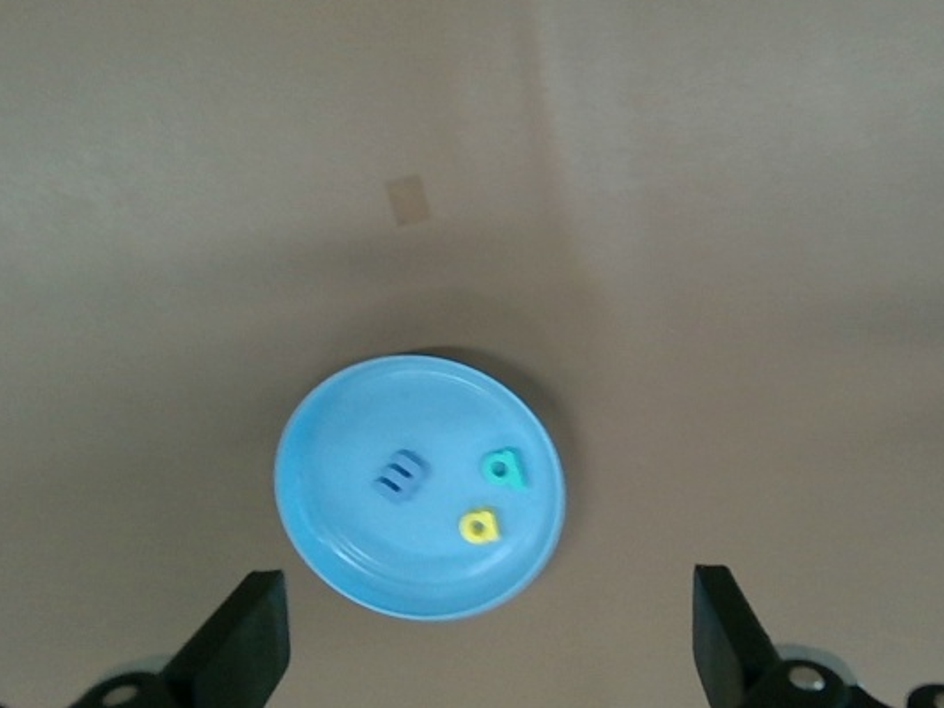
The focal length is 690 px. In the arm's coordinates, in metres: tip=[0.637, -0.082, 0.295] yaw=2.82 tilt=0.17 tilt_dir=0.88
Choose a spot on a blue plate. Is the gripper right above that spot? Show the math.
Blue plate: pixel (422, 494)
Spot straight below the gripper: (549, 302)
Offset right in the image: about -0.092 m
Offset up in the image: about -0.138 m
Image right, in the arm's axes = (cos(yaw), sin(yaw)) = (cos(2.82), sin(2.82)) = (-0.949, 0.316)
Image up, in the arm's axes = (-sin(yaw), cos(yaw)) = (-0.316, -0.949)
Move = offset right * image right + offset up * image up = -0.092 * (-0.949, 0.316) + (-0.138) * (-0.316, -0.949) = (0.131, 0.102) m
New position = tip + move = (0.637, -0.082) + (0.131, 0.102) = (0.768, 0.020) m
Distance to move = sqrt(0.131^2 + 0.102^2) = 0.166 m
Lined up (within 0.02 m)? 0.166 >= 0.02, so no
